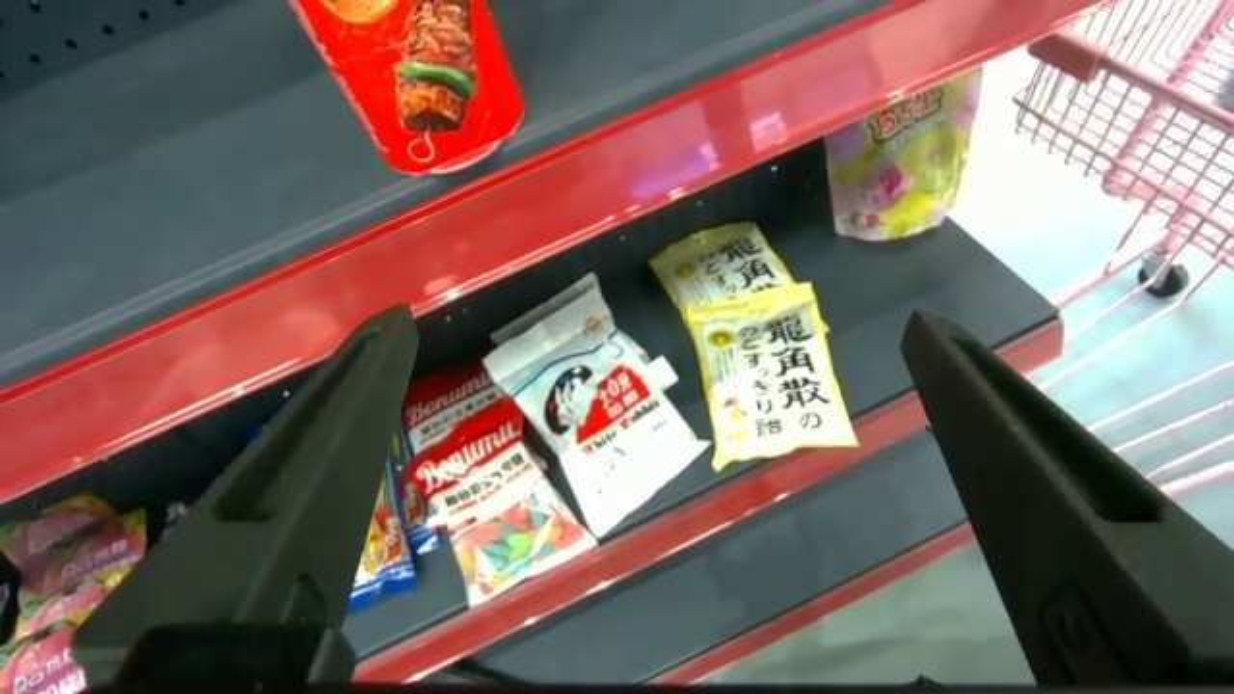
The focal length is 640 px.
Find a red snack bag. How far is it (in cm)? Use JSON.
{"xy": [482, 482], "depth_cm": 60.8}
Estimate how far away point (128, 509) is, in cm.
72.5
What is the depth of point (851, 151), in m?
0.67
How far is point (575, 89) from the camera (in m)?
0.27
